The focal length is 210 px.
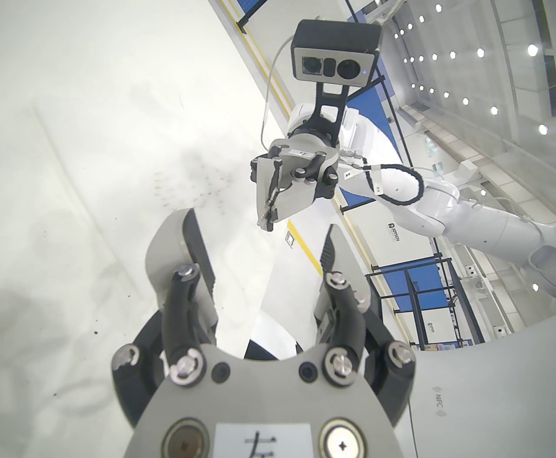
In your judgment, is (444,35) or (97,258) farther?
(444,35)

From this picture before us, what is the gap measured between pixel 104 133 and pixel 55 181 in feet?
0.232

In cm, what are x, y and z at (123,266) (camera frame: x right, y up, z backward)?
(-13.5, -3.4, -18.7)

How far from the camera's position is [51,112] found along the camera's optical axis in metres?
0.164

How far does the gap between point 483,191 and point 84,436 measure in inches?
265.02

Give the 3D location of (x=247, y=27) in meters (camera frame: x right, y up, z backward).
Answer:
(-0.272, 2.465, -2.405)

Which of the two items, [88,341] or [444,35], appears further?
[444,35]

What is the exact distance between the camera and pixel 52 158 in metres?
0.160

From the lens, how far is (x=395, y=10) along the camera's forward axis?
14.565ft

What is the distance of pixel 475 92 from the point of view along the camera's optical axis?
4104 mm

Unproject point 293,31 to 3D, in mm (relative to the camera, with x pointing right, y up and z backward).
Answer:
(272, 2303, -2292)

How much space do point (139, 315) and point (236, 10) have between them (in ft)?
11.288

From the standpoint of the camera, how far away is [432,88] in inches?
206.32

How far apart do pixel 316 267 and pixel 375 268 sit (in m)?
2.496

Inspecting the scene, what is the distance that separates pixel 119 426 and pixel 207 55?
560mm

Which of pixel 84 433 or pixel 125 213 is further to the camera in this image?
pixel 125 213

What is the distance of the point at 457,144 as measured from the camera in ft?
15.981

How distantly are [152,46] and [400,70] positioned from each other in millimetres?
7385

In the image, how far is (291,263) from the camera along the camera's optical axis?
2112 mm

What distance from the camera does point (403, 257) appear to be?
401.1 cm

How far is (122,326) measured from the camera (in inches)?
6.88

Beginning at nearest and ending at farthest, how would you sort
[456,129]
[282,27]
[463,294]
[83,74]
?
[83,74] → [463,294] → [282,27] → [456,129]

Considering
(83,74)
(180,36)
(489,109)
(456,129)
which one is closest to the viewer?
(83,74)
